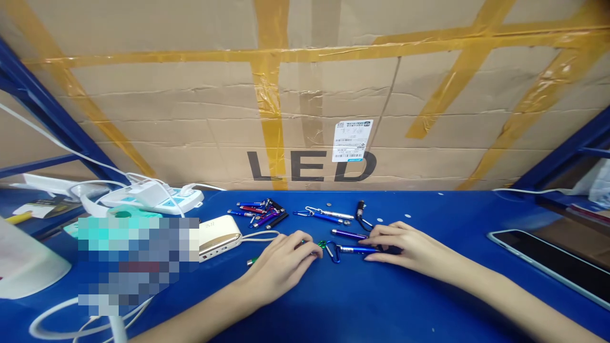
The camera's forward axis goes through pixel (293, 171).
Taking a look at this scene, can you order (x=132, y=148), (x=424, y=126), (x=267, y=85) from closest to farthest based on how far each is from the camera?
1. (x=267, y=85)
2. (x=424, y=126)
3. (x=132, y=148)

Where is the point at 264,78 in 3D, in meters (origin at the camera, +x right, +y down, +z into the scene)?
(-0.052, -0.225, 0.273)

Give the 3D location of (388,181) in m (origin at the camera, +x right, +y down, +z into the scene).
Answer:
(0.271, 0.037, 0.425)

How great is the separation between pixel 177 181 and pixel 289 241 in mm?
421

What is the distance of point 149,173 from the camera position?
1.410 ft

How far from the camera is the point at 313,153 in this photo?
37.8 centimetres

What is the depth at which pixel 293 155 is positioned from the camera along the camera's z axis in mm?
384

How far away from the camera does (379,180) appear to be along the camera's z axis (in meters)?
0.421

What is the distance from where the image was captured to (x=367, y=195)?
42.1 cm

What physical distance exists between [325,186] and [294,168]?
118 mm

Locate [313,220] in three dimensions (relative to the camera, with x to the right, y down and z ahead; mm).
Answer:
(46, 140, 331)

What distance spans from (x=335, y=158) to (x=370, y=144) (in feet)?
0.291

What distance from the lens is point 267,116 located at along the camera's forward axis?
0.318m

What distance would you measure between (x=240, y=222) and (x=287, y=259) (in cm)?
17.4

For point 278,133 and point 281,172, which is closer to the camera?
point 278,133

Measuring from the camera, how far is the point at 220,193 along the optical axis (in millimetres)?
456

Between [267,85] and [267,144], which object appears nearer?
[267,85]

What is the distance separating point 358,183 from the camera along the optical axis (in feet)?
1.416

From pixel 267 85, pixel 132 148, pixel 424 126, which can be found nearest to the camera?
pixel 267 85

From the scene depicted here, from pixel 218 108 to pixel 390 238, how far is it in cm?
43.3

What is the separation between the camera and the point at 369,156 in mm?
372

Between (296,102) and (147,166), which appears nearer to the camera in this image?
(296,102)

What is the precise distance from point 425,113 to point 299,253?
40.3 centimetres
